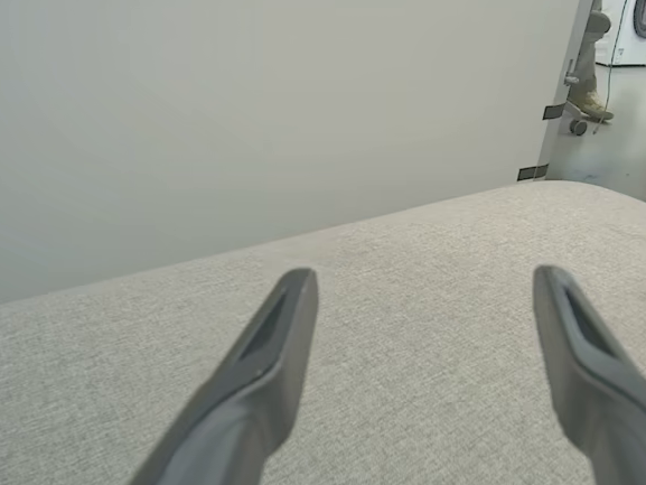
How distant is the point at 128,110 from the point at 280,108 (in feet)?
0.470

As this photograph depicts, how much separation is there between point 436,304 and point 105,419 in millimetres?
181

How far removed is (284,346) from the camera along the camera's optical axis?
0.086m

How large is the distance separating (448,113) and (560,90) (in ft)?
0.678

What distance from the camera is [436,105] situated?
0.662 meters

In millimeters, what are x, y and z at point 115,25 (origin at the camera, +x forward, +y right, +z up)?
(477, -167, 179)

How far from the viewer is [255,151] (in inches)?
23.02

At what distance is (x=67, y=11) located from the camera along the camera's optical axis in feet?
1.505

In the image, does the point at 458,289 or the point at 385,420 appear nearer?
the point at 385,420

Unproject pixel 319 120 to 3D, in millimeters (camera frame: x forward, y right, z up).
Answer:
(600, -1, 133)

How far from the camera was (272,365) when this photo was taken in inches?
3.27

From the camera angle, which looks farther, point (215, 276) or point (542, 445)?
point (215, 276)

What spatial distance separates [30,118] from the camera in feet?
1.582

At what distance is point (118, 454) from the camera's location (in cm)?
22.1

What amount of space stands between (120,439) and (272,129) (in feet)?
1.329

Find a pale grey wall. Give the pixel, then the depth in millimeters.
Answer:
(138, 33), 487 millimeters

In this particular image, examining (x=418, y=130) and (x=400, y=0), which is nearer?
(x=400, y=0)

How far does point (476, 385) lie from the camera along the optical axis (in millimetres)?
259
